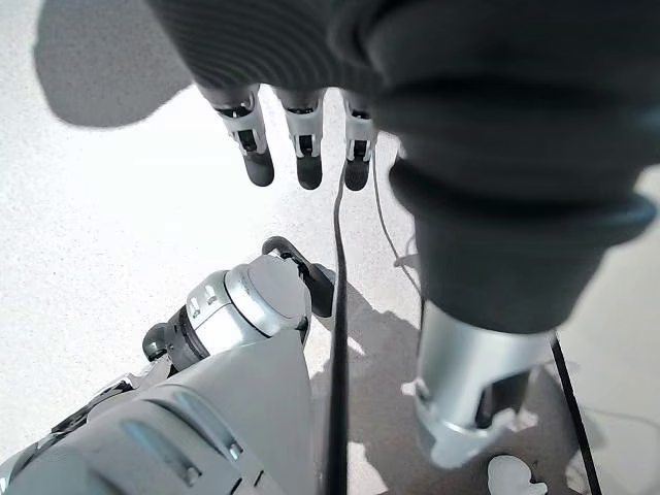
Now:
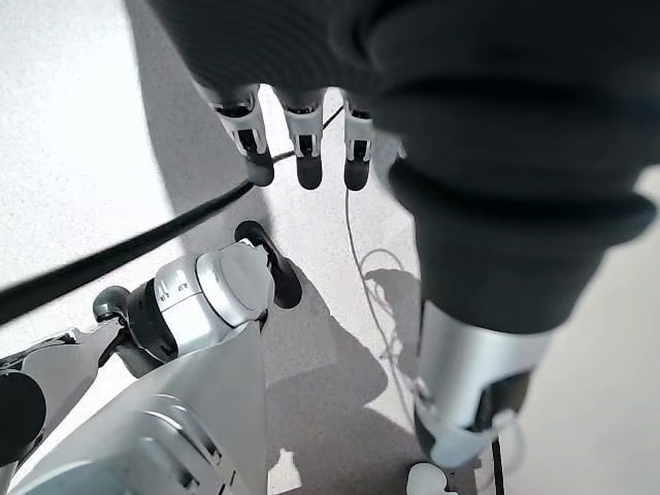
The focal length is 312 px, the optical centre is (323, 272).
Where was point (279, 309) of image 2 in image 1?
[320, 319]
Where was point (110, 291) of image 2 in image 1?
[156, 329]
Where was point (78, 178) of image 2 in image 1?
[108, 227]
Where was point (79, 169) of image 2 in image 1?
[107, 218]
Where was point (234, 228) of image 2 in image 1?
[261, 243]
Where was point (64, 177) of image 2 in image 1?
[95, 229]
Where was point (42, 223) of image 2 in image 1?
[83, 276]
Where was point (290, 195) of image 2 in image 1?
[310, 202]
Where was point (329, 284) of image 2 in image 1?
[366, 284]
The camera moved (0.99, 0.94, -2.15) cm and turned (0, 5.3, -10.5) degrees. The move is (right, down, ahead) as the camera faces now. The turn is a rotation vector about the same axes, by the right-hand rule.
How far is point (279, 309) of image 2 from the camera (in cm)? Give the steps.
Same point in image 1: (320, 319)
Lens distortion: small
Corrected for the turn = (320, 319) rotated by (0, -5.3, 10.5) degrees = (283, 315)
Disparity in y = 315 − 309 = 6 px, too small to triangulate
Depth ≈ 66.0 cm
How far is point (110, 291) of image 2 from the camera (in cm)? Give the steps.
Same point in image 1: (156, 329)
Lens distortion: small
Corrected for the turn = (156, 329) rotated by (0, -5.3, 10.5) degrees = (109, 296)
Disparity in y = 296 − 291 = 5 px, too small to triangulate
Depth ≈ 59.7 cm
